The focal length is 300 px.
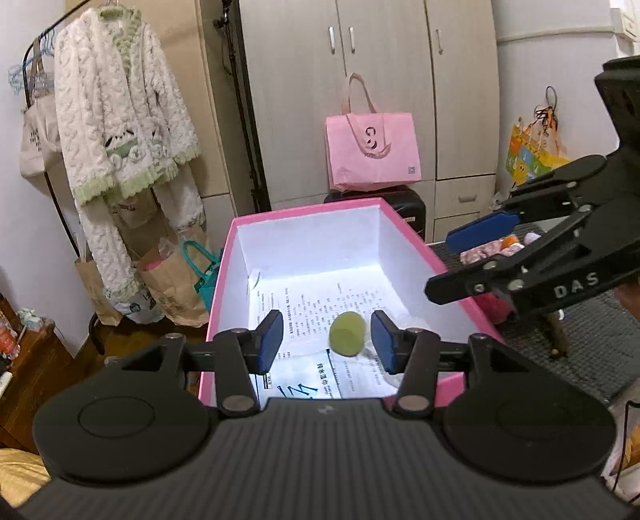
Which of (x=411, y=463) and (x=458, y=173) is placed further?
(x=458, y=173)

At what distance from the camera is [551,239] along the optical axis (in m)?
0.10

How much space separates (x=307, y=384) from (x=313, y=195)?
0.94 m

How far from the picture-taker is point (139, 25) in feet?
2.14

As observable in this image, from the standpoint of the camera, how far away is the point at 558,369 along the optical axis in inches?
9.24

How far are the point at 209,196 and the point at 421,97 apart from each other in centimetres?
95.7

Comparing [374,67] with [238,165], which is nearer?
[374,67]

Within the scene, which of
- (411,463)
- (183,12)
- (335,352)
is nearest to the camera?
(411,463)

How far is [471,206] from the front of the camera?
1.27 m

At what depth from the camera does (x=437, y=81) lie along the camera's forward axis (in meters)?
0.97

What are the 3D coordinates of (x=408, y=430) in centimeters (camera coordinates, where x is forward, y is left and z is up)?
(4.9, -1.7, -3.6)

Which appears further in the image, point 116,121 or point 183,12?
point 183,12

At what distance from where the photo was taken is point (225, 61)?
3.533ft

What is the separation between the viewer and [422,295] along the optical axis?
0.30 metres

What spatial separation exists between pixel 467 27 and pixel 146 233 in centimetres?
165.0

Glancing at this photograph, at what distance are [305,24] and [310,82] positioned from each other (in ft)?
0.73

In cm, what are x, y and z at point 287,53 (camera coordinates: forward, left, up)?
(87.1, 12.4, 67.2)

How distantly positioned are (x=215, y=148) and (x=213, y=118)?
0.12m

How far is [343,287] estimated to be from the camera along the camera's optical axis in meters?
0.41

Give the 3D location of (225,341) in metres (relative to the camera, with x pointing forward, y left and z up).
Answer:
(0.098, 0.035, -0.033)

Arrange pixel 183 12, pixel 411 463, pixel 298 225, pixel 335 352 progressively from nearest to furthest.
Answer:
pixel 411 463, pixel 335 352, pixel 298 225, pixel 183 12

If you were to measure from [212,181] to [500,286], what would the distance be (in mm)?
1223

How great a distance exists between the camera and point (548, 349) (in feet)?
0.86
